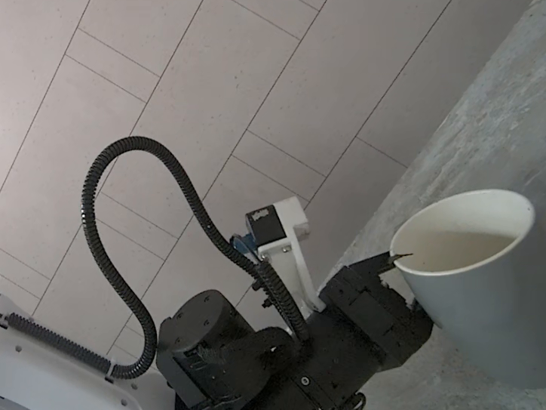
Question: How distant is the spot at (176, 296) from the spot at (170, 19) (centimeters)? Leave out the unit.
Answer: 38

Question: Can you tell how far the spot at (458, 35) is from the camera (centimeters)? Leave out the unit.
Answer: 73

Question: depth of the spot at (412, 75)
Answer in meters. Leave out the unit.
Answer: 0.73

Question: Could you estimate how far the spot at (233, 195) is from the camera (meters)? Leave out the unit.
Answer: 0.74

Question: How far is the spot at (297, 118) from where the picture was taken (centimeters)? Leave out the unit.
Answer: 72

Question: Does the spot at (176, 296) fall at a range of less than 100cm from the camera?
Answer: Yes

